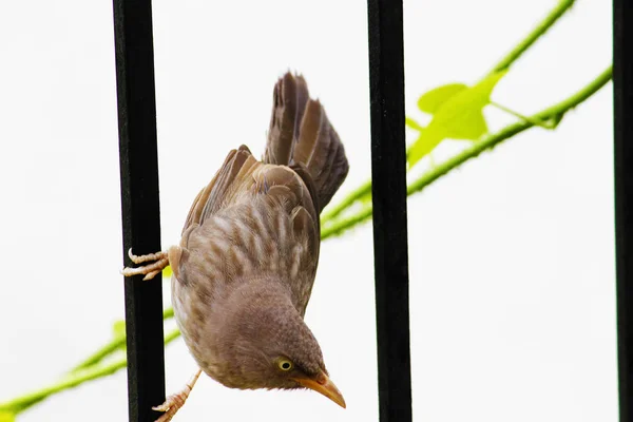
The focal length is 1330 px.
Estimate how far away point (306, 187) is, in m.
0.82
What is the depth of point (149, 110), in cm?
58.9
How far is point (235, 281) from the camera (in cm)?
76.7
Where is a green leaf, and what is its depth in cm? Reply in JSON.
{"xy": [455, 116], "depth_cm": 75.3}
